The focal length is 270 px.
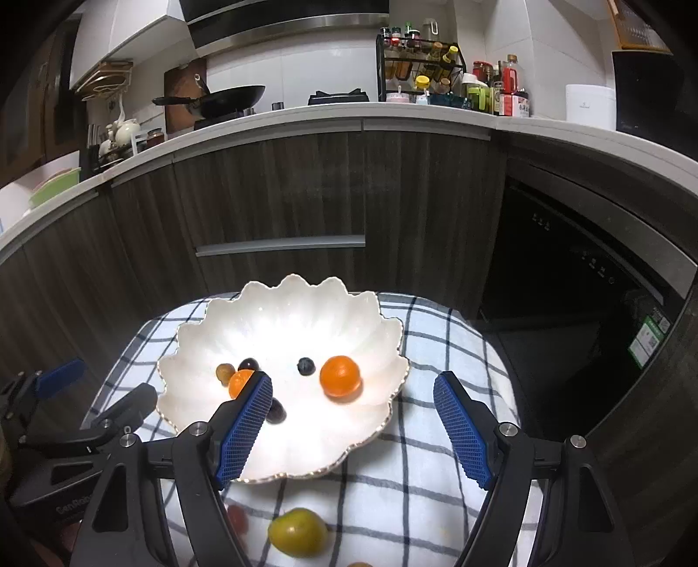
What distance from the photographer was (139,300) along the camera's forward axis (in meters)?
0.892

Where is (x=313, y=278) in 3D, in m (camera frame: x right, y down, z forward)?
(-0.124, -0.073, 0.861)

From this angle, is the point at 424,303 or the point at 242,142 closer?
the point at 424,303

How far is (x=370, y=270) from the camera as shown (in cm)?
83.8

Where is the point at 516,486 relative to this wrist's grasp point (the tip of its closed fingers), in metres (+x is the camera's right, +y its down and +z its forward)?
(0.043, 0.014, -0.080)

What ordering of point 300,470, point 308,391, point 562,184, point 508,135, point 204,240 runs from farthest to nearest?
point 204,240 → point 508,135 → point 562,184 → point 308,391 → point 300,470

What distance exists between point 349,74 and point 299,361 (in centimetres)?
120.0

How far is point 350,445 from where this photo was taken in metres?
0.190

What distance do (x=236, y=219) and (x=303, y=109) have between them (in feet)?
1.256

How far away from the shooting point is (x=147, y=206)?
2.259ft

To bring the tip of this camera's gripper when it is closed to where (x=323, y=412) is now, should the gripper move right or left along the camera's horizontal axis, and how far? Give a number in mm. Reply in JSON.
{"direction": "left", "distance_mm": 32}

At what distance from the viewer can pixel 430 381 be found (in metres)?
0.297

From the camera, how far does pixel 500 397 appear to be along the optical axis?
0.852 feet

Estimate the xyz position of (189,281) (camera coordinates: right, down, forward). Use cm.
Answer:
(-60.6, -7.5, 87.3)

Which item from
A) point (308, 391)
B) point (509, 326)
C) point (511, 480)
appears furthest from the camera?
point (509, 326)

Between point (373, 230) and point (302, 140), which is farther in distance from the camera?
point (373, 230)

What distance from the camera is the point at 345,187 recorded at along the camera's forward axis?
68.5cm

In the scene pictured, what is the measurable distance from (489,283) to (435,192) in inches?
13.35

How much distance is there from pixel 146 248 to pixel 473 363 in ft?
3.550

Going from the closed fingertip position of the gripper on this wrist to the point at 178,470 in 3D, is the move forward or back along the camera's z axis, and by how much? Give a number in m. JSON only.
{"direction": "back", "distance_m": 0.076}

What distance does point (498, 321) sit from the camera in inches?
28.99

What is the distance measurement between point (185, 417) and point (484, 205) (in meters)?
0.833

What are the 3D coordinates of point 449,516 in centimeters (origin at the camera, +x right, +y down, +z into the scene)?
(8.4, 18.7, 16.6)

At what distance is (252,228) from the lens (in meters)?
0.759

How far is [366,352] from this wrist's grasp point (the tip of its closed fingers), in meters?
0.185

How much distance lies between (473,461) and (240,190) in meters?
0.806
